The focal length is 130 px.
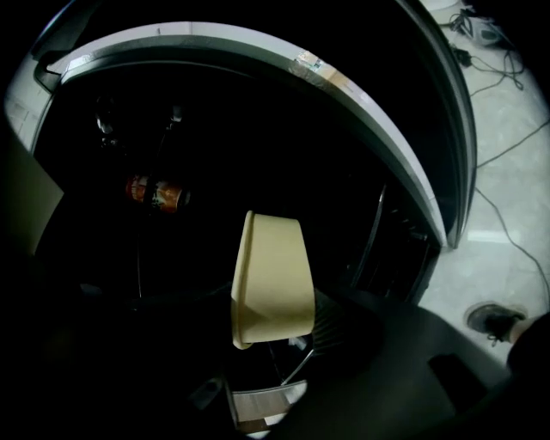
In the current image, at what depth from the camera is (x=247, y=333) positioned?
6.4 centimetres
